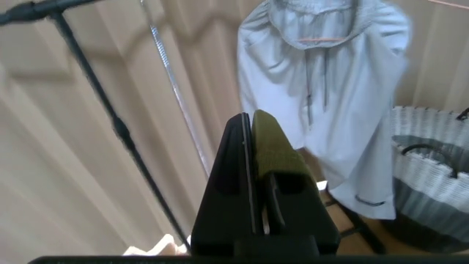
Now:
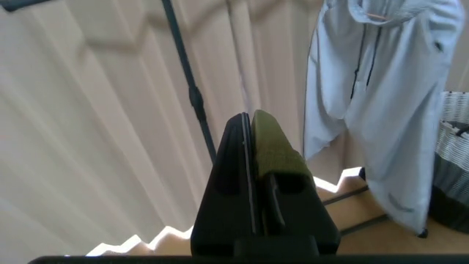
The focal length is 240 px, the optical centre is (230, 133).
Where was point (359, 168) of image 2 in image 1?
[325, 182]
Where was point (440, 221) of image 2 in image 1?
[397, 237]
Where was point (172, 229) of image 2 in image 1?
[136, 249]
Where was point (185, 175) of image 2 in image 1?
[140, 197]
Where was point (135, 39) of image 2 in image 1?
[65, 70]
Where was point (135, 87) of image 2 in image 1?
[73, 115]
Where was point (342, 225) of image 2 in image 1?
hidden
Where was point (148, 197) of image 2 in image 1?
[105, 220]
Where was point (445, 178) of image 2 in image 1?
[398, 196]
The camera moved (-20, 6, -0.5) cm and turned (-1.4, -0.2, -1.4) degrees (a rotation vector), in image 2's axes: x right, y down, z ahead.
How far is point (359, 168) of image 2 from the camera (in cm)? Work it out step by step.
Match in image 1: (325, 182)
Lens distortion: small
With the camera's turn undone = (325, 182) rotated by (1.4, 0.2, 1.4) degrees = (324, 178)
Parallax in x = 324 − 359 = -35 px
Pixels from centre = 324 − 230 = 94 px
Depth = (focal length × move right − pixels from centre × move ahead) / parallax = (240 × (-20) − 94 × (-0.5)) / (-35) = (-4800 − (-47)) / (-35) = -4753 / (-35) = 135.8 cm
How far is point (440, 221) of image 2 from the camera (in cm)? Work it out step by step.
Match in image 1: (397, 237)
Lens distortion: too large to triangulate
Depth ≈ 103.4 cm
